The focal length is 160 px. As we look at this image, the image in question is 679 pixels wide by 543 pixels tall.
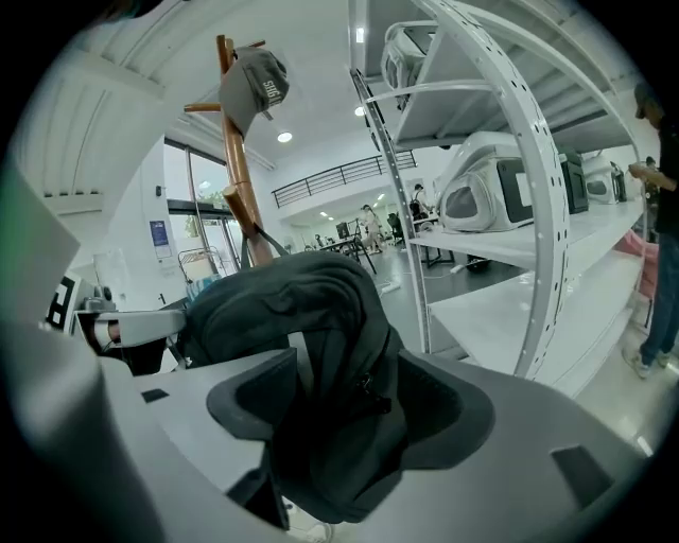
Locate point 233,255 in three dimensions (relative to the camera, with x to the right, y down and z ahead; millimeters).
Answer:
(-2968, -489, 3880)

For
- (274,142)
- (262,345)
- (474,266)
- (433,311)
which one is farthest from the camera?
(274,142)

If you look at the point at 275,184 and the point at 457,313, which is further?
the point at 275,184

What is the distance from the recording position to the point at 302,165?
4.909 metres

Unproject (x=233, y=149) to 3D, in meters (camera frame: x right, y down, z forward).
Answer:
(-0.178, -0.204, 0.194)

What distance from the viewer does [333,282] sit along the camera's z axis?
15.2cm

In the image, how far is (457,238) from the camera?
0.355 metres

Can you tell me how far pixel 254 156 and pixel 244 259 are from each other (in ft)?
20.240

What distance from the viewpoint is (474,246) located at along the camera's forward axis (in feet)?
0.863

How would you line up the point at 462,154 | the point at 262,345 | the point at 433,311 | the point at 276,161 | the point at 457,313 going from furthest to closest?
the point at 276,161, the point at 433,311, the point at 457,313, the point at 462,154, the point at 262,345

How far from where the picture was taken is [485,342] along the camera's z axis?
402 millimetres

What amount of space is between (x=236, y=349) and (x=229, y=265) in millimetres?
4492

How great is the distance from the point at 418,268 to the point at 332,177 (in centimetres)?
557.8

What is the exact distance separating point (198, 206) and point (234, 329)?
4.536 m

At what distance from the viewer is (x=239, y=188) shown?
0.204 meters

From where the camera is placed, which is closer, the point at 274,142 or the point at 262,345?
the point at 262,345

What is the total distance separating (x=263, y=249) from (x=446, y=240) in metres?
0.438

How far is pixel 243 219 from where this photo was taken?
17.4cm

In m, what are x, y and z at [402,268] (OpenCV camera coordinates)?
(1.050, -0.071, 2.703)

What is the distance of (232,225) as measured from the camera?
13.136 feet

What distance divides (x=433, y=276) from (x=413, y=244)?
1.655 metres

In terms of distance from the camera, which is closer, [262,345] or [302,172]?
[262,345]

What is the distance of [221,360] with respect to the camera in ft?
0.499
